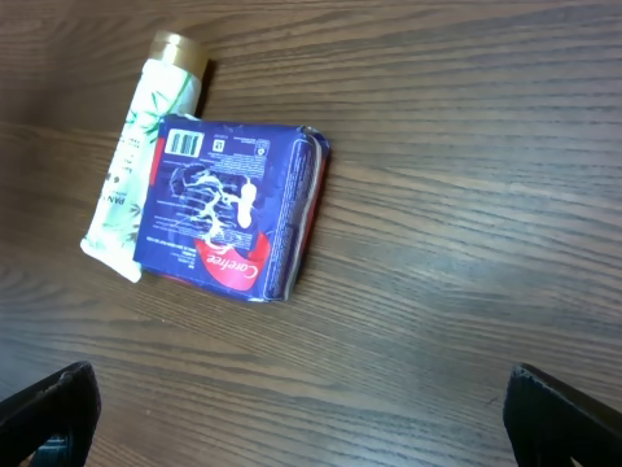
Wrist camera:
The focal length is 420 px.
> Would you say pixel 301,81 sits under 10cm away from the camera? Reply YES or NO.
NO
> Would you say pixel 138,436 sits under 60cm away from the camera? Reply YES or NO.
YES
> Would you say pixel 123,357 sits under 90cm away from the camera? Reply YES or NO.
YES
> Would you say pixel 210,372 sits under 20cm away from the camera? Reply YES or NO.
NO
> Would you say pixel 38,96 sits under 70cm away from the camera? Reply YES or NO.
YES
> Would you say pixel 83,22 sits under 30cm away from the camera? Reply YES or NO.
NO
